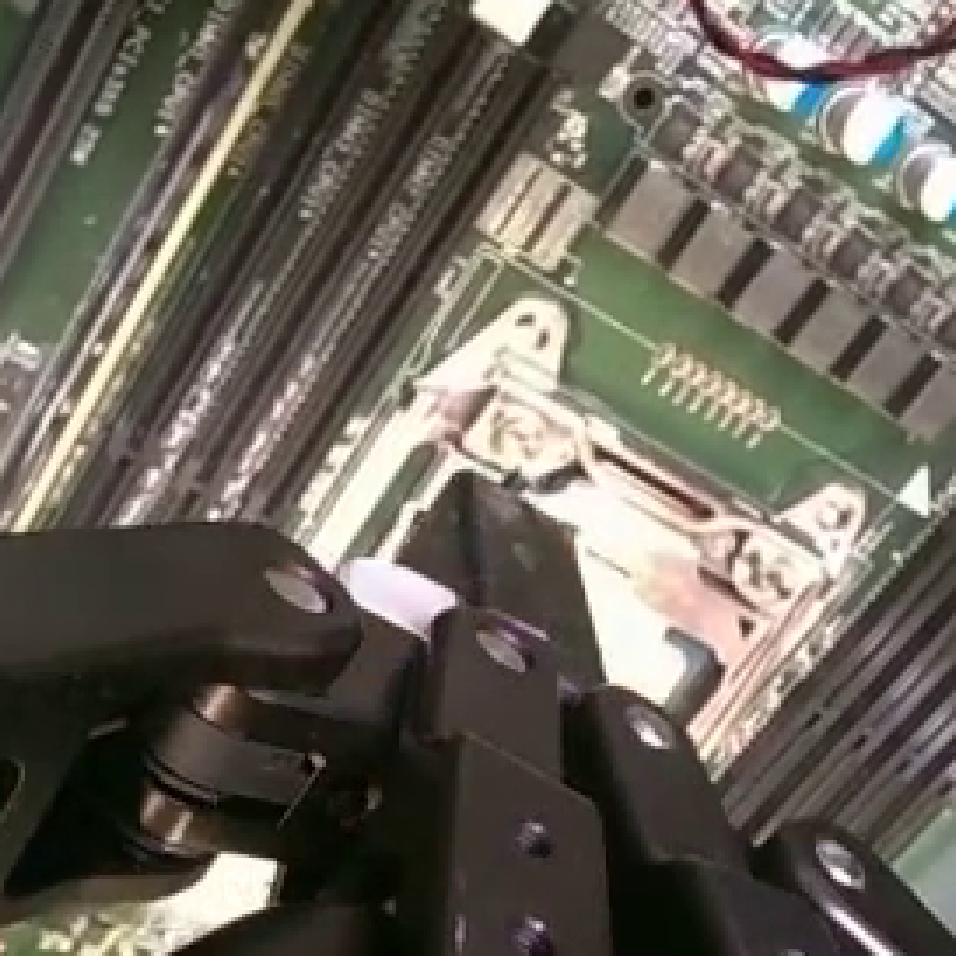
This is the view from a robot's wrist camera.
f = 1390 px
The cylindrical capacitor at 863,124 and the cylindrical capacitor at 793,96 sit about 1.0 centimetres from each other.
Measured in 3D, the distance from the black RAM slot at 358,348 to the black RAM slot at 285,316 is 1.1 centimetres.
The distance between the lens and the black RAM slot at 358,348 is 18.3 centimetres.
